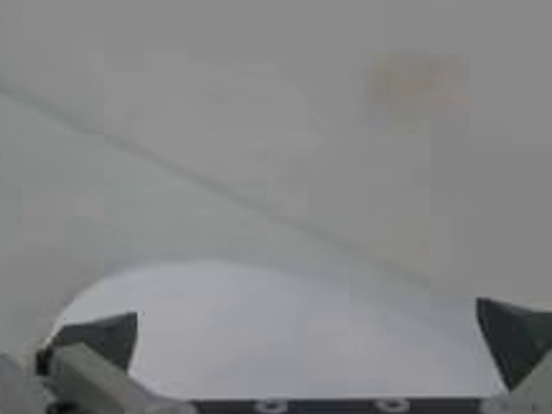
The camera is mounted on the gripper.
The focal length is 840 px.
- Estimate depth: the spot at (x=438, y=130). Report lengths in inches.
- 26 inches
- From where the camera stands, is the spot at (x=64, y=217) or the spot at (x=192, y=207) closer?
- the spot at (x=64, y=217)
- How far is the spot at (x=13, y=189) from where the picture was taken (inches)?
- 21 inches
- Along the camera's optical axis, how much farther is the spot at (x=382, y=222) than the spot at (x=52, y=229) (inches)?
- 7 inches
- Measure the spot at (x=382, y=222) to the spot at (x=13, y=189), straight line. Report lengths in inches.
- 12 inches
